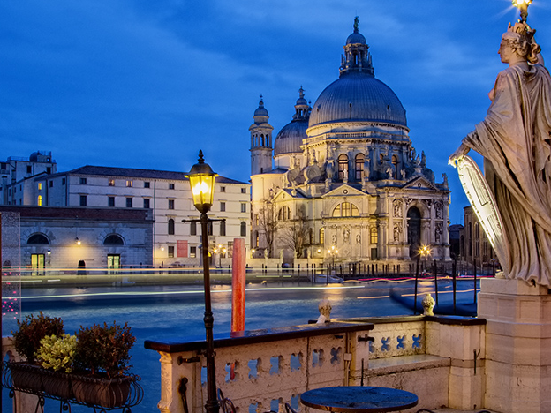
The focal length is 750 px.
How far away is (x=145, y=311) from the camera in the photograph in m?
40.4

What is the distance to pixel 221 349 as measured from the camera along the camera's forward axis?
667 cm

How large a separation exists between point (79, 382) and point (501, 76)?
5.74 m

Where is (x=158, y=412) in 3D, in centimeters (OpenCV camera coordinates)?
(-233, 411, 1498)

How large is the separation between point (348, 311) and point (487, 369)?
31678 mm

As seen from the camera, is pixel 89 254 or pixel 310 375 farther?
pixel 89 254

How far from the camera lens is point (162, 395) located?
6385 mm

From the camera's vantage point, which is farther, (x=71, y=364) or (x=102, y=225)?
(x=102, y=225)

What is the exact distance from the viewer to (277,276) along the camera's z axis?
60.8m

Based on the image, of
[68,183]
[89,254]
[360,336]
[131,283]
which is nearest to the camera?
[360,336]

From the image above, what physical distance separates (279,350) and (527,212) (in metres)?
3.52

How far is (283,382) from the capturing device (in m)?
7.20

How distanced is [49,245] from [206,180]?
53.4m

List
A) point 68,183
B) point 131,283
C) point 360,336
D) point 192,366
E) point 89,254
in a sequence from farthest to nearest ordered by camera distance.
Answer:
point 68,183 > point 89,254 > point 131,283 > point 360,336 > point 192,366

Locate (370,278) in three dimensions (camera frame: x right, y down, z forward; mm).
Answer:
(8596, 6521, 67199)

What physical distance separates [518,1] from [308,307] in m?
35.7

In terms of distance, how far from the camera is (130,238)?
62892mm

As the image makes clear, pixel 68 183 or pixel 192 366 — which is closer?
pixel 192 366

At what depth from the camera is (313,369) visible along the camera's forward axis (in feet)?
24.9

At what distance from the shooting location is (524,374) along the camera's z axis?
8415 millimetres

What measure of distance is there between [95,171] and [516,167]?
72.0m

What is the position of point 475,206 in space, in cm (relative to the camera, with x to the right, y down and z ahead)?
(249, -1, 919)

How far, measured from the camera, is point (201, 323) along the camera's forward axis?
34905mm
